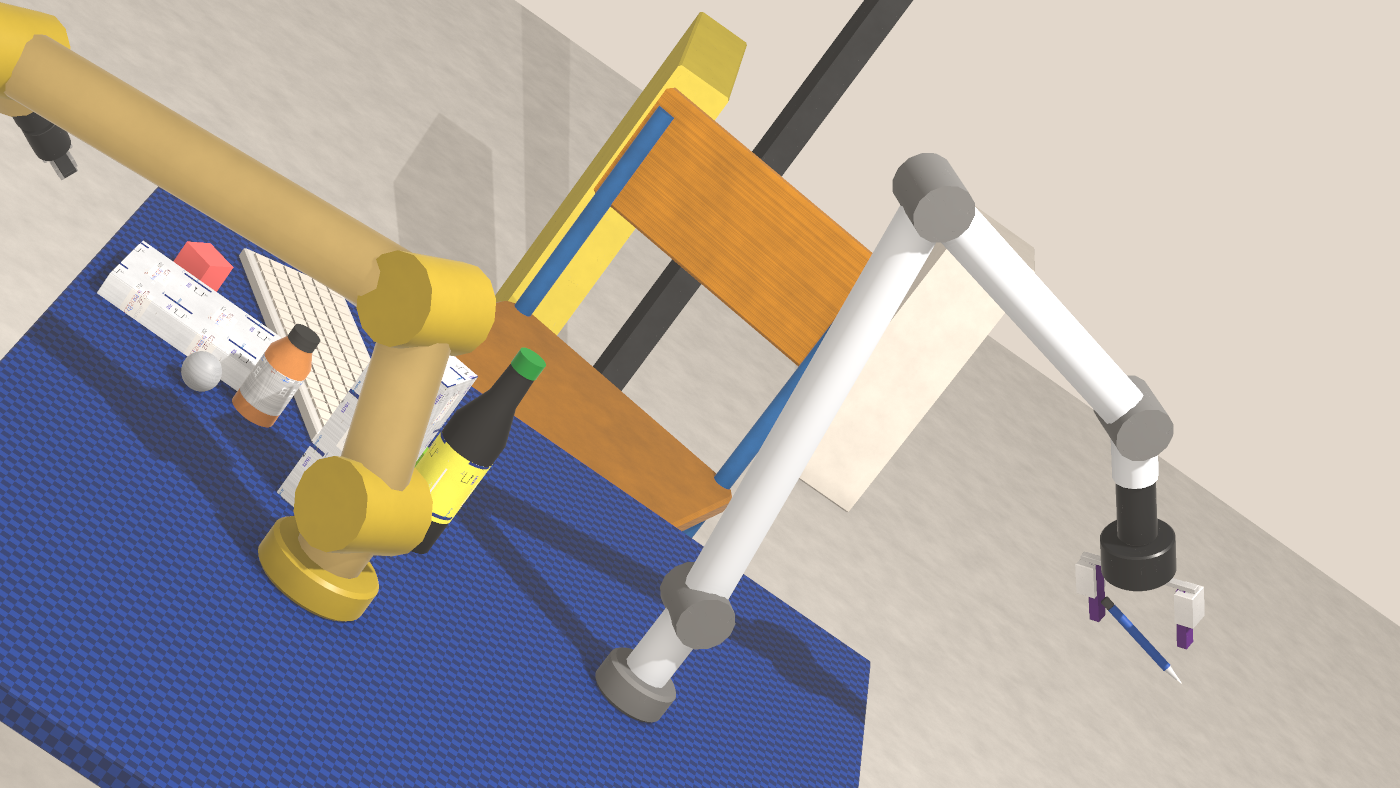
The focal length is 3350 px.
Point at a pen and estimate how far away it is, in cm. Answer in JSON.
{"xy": [1138, 637], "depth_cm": 346.9}
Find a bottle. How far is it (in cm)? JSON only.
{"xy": [276, 377], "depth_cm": 330.9}
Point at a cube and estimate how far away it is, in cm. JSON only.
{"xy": [204, 263], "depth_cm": 347.8}
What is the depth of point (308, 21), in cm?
678.0
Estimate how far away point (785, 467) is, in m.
3.212
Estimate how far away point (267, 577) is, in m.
3.075
